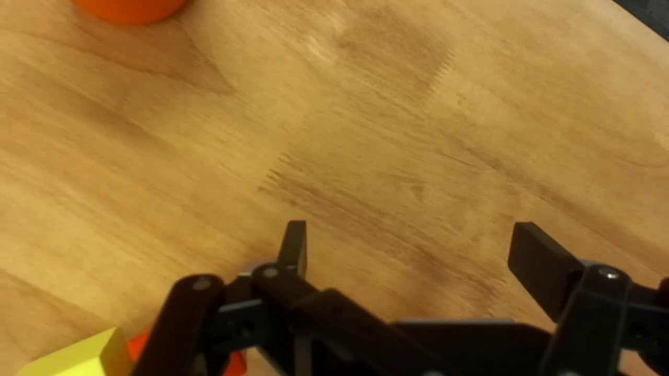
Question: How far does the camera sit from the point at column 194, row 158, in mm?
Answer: 175 mm

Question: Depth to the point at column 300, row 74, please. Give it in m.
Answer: 0.192 m

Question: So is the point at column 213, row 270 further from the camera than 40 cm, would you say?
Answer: no

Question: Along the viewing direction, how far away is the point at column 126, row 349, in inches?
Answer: 6.1 in

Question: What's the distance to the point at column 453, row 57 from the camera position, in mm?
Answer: 215 mm

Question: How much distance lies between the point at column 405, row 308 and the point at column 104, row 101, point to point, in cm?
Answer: 16.8 cm

